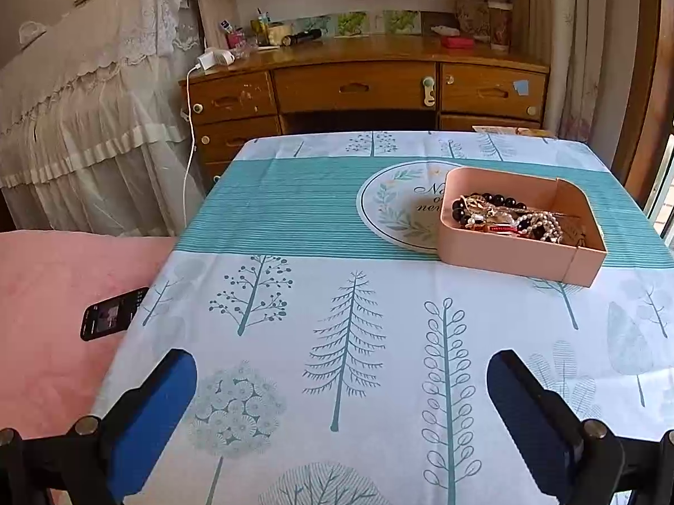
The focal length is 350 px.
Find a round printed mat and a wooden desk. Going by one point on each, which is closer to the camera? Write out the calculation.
Round printed mat: pixel (396, 206), depth: about 42.2 cm
Wooden desk: pixel (367, 89), depth: about 93.3 cm
Comparison: 42.2 < 93.3
Answer: round printed mat
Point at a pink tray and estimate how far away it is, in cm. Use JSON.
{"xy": [519, 256], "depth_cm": 30.2}
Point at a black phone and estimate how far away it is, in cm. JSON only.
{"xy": [112, 313], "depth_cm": 52.1}
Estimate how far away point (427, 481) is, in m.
0.20
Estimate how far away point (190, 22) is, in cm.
103.0
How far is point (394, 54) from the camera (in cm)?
85.0
